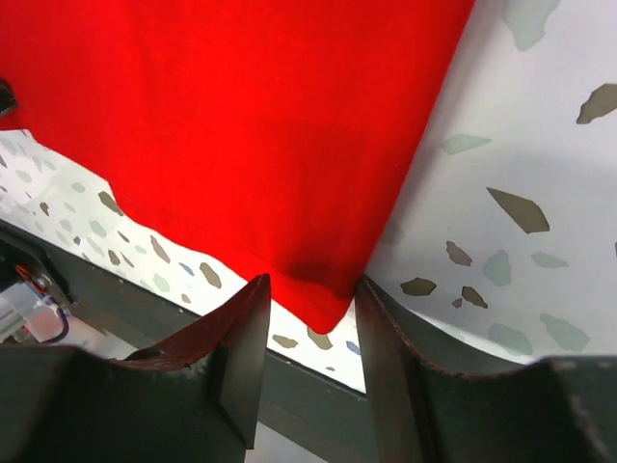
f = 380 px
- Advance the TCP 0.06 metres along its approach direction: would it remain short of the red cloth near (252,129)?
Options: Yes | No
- No
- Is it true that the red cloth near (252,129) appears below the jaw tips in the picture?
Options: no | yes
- no
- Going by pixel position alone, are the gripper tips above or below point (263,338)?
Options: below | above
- above
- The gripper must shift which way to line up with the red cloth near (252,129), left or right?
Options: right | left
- left
